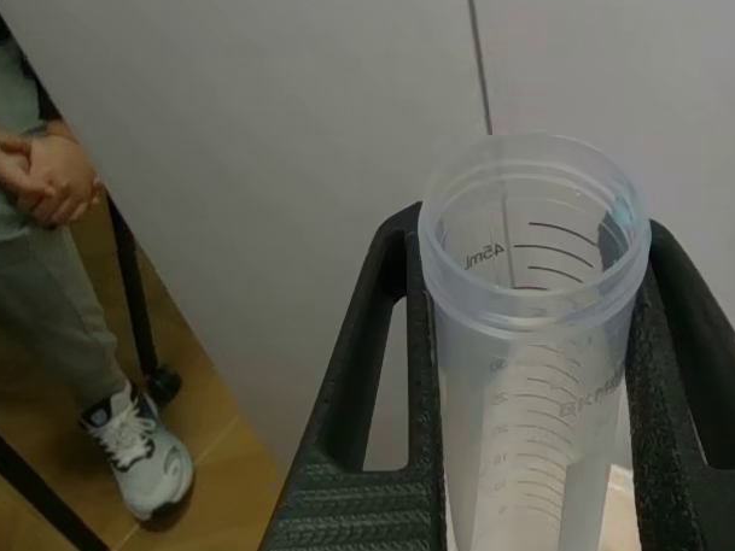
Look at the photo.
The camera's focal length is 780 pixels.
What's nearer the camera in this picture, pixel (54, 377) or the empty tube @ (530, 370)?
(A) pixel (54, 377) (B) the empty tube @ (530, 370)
B

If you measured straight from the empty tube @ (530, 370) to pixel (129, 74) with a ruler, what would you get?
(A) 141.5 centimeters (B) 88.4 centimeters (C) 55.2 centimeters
C

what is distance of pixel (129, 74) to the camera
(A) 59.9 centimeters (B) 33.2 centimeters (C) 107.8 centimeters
A

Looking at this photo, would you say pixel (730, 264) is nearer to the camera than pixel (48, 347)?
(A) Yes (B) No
A

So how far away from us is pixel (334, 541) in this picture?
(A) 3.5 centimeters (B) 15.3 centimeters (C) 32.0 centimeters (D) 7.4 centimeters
D

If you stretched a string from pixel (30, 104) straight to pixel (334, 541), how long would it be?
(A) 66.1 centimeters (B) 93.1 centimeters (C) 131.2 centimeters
C

